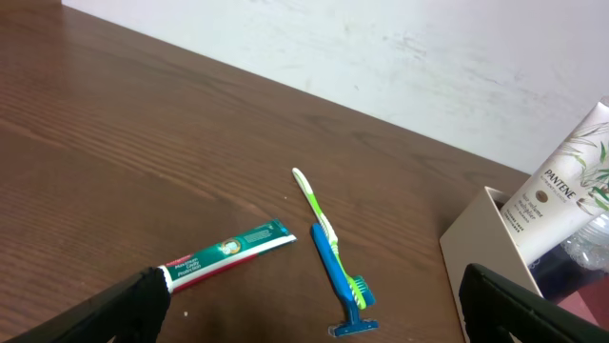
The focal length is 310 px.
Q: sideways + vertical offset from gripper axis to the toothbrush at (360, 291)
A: The gripper should go 0.047m right and 0.143m down.
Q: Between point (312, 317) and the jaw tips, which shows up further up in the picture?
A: In the picture, the jaw tips appear further up.
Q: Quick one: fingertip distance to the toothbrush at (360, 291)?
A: My estimate: 0.198m.
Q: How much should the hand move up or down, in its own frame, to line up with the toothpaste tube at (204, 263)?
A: The gripper should go 0.097m down.
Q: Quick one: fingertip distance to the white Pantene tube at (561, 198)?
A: My estimate: 0.259m.
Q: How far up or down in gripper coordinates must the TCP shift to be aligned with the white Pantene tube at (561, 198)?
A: Shift 0.056m down.
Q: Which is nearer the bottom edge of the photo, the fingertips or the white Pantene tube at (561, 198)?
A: The fingertips are closer to the bottom edge than the white Pantene tube at (561, 198).
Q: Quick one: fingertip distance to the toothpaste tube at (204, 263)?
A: My estimate: 0.169m.
